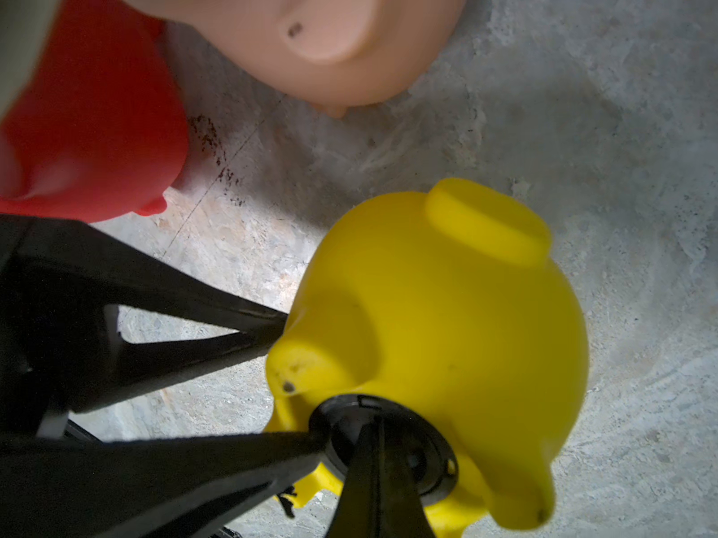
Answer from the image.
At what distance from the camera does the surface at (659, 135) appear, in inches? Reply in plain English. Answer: From where the picture was taken, the surface at (659, 135) is about 4.8 inches away.
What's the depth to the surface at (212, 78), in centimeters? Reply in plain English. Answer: The camera is separated from the surface at (212, 78) by 17.6 centimeters.
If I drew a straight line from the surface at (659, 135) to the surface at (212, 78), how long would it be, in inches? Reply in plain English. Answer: The segment joining the surface at (659, 135) and the surface at (212, 78) has a length of 8.8 inches.
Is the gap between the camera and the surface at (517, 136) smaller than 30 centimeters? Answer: yes
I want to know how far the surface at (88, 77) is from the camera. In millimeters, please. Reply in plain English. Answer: The camera is separated from the surface at (88, 77) by 123 millimeters.
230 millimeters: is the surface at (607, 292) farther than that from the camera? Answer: no
